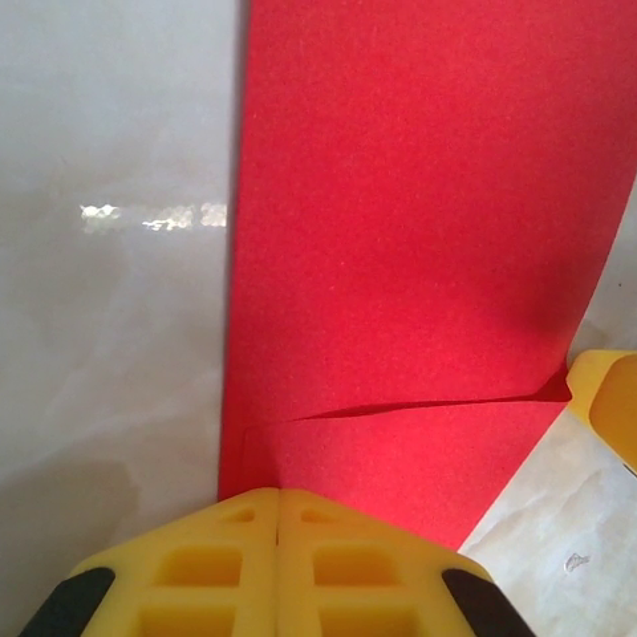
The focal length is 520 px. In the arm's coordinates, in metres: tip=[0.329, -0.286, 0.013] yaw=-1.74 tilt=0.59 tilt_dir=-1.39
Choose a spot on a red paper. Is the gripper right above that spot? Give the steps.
Red paper: pixel (443, 149)
Going straight down, the gripper lands at: (273, 508)
Gap right in the picture: about 0.035 m
Gap up in the picture: about 0.064 m
Picture right, in the arm's axes = (cos(yaw), sin(yaw)) = (cos(-1.74), sin(-1.74)) = (-0.168, -0.986)
Picture up, in the arm's axes = (-sin(yaw), cos(yaw)) = (0.986, -0.168)
Move = gap right * picture right + gap up * picture up = 0.035 * (-0.168, -0.986) + 0.064 * (0.986, -0.168) = (0.057, -0.045) m
New position = tip + move = (0.329, -0.286) + (0.057, -0.045) = (0.386, -0.331) m
Length of the move = sqrt(0.057^2 + (-0.045)^2) = 0.073 m
Lined up (within 0.02 m)? 0.073 >= 0.02, so no
